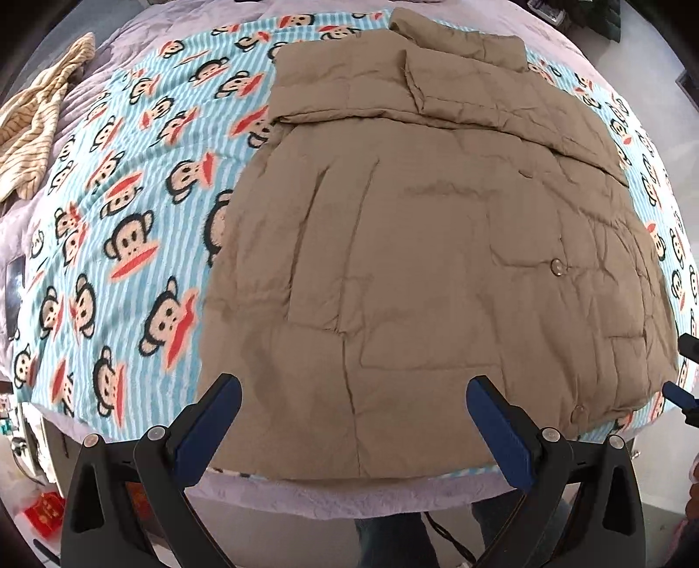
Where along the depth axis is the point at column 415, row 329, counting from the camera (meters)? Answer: 0.163 m
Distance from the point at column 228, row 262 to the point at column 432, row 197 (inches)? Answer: 6.4 in
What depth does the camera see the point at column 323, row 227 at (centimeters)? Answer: 18.4 cm
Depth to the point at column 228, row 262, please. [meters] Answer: 0.184 m
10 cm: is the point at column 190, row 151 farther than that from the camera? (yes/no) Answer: yes
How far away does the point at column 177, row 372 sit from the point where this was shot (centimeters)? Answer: 18.4 cm
